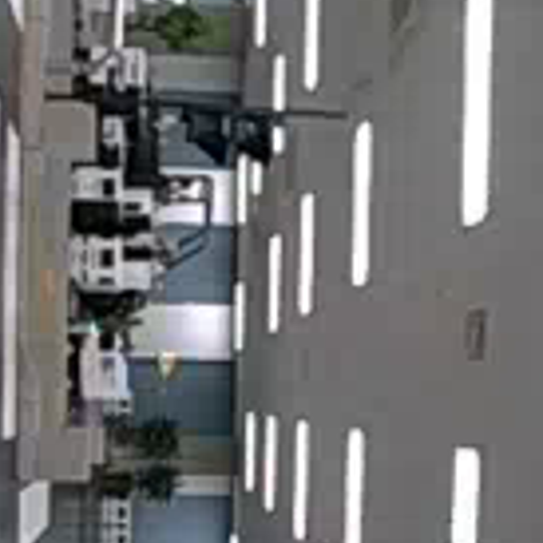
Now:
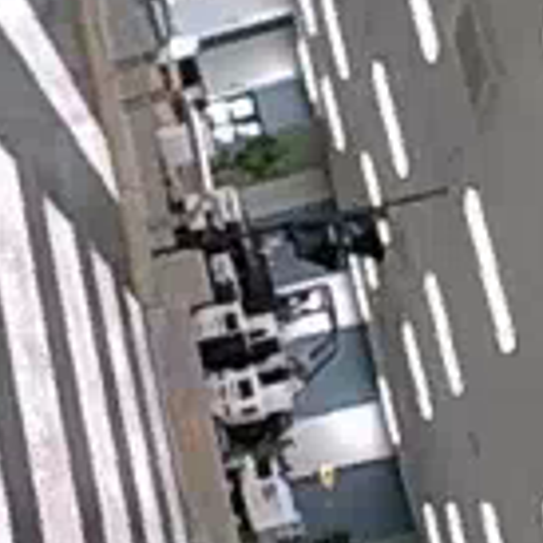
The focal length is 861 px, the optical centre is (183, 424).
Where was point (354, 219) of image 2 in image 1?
[253, 119]
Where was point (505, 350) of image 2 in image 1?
[356, 284]
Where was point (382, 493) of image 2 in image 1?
[214, 393]
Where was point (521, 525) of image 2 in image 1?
[327, 448]
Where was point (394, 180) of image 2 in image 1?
[300, 90]
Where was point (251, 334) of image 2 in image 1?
[126, 206]
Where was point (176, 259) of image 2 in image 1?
[68, 108]
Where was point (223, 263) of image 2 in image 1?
[115, 127]
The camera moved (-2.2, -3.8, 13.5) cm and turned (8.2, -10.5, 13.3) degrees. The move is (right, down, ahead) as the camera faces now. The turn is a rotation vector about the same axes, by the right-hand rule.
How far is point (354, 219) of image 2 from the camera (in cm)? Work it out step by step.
Same point in image 1: (253, 119)
Lens distortion: small
Without the rotation = (253, 119) rotated by (-8.2, 10.5, -13.3) degrees = (351, 220)
Shift in x = 351 - 354 = -3 px, too small to triangulate
Estimated depth ≈ 653.6 cm
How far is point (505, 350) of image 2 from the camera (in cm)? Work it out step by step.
Same point in image 1: (356, 284)
Lens distortion: small
Without the rotation = (356, 284) rotated by (-8.2, 10.5, -13.3) degrees = (498, 348)
Shift in x = 498 - 505 = -7 px, too small to triangulate
Estimated depth ≈ 648.7 cm
